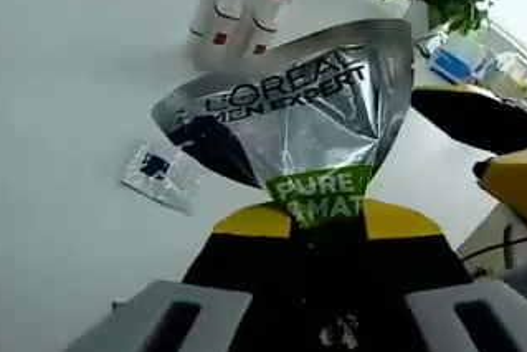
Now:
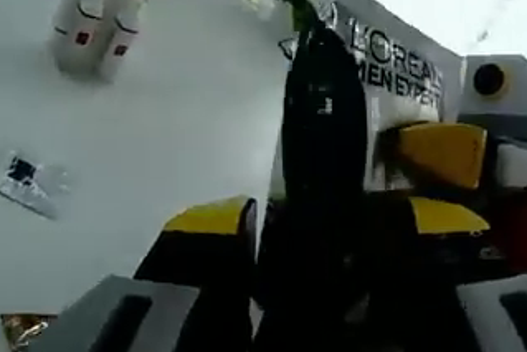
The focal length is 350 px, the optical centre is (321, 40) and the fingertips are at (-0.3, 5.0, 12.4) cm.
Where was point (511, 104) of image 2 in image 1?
out of view
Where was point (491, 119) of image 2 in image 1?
out of view
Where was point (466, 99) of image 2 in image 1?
out of view
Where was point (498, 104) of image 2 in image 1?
out of view
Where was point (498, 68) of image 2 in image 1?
out of view
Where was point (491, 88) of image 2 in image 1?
out of view
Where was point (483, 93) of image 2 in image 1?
out of view
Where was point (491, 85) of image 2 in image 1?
out of view
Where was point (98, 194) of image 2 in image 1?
[233, 190]
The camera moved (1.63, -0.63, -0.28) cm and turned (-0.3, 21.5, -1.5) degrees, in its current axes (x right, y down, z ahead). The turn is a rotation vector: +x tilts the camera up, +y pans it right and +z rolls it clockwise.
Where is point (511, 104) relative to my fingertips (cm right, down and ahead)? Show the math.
In image 1: out of view, so can't triangulate
Depth ~ 19.8 cm
Right of the camera ~ 12.1 cm
Down from the camera ~ 4.2 cm
Offset = (right, down, depth) - fingertips = (12.1, 4.2, 19.8) - (-0.3, 5.0, 12.4) = (12.4, -0.8, 7.4) cm
Would closing now pinch that exact spot? no
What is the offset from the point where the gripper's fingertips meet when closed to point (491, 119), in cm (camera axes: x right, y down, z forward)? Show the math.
In image 1: out of view, so can't triangulate
Depth ~ 20.1 cm
Right of the camera ~ 10.9 cm
Down from the camera ~ 5.1 cm
Offset = (right, down, depth) - fingertips = (10.9, 5.1, 20.1) - (-0.3, 5.0, 12.4) = (11.2, 0.1, 7.7) cm
Would closing now pinch that exact spot? no
